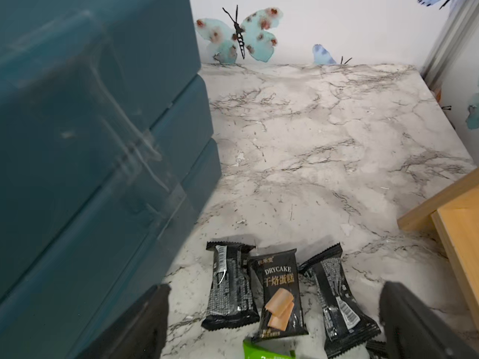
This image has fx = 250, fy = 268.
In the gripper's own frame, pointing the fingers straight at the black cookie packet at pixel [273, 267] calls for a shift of 0.3 cm to the right and 11.4 cm down.
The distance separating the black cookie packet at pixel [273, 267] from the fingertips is 16.2 cm.
